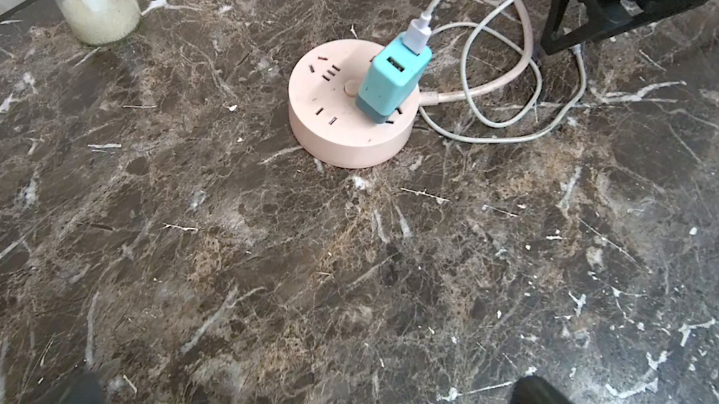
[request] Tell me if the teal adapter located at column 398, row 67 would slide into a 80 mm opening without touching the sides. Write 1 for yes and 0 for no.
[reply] 1
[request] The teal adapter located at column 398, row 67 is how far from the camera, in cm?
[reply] About 26.8 cm
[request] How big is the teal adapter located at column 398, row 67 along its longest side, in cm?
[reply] About 5.1 cm
